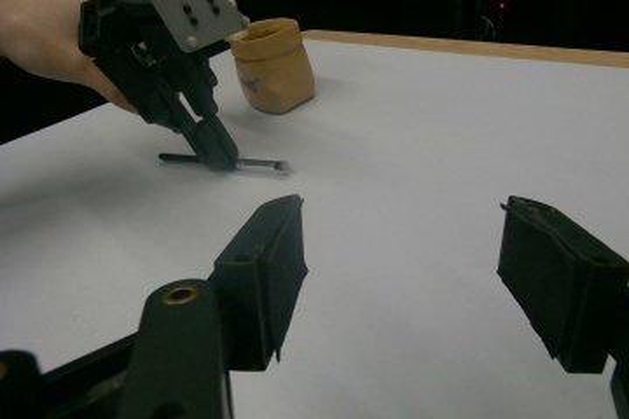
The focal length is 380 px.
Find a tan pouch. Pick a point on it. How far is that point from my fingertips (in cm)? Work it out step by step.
Where the fingertips would meet: pixel (399, 231), depth: about 11.2 cm
Tan pouch: pixel (273, 65), depth: about 37.0 cm
Forward = object depth - fingertip depth = 37.0 - 11.2 = 25.8 cm
Right of the fingertips: about -10.3 cm
Down from the fingertips: about -14.7 cm
Total distance = sqrt(forward^2 + right^2 + down^2) = sqrt(25.8^2 + (-10.3)^2 + (-14.7)^2) = 31.4 cm
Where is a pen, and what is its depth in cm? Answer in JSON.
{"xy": [261, 163], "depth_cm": 31.2}
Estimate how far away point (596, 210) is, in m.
0.22
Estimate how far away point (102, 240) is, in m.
0.28
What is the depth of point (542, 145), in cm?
27.7
